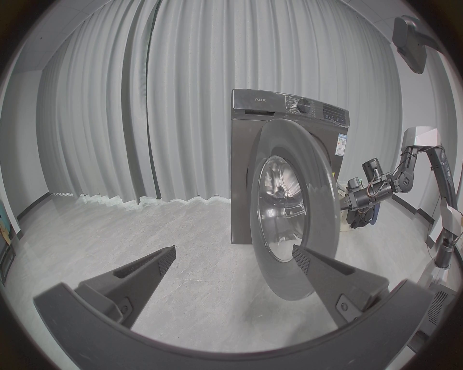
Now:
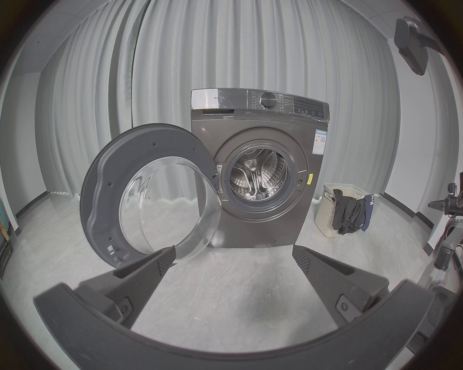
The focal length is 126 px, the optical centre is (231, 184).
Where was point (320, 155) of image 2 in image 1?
[340, 156]
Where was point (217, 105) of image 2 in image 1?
[259, 107]
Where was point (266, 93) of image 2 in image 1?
[301, 99]
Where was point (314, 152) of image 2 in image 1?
[336, 153]
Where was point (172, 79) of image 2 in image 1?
[191, 77]
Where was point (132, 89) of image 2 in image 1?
[147, 86]
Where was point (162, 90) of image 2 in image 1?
[180, 87]
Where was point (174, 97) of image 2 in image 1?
[194, 96]
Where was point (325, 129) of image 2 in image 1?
[346, 134]
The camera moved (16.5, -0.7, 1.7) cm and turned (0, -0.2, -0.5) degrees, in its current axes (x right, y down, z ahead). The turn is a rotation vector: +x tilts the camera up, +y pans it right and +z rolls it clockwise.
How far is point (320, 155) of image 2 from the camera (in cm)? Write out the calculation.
Match in image 1: (340, 156)
Lens distortion: too large to triangulate
Depth ≈ 49.5 cm
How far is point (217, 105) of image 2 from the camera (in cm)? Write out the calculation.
Match in image 1: (259, 107)
Lens distortion: too large to triangulate
Depth ≈ 41.5 cm
